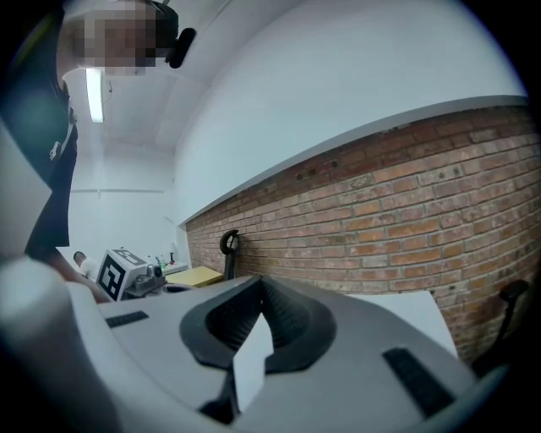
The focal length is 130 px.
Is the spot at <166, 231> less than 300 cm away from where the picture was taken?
Yes
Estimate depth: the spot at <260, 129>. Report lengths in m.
Roughly 0.627 m.
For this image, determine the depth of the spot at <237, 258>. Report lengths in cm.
Somewhere near 102.7 cm.
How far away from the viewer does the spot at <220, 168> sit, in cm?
It's about 90.1 cm away.
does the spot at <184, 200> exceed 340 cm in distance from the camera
No
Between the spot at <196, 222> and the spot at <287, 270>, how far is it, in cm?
~145.5 cm
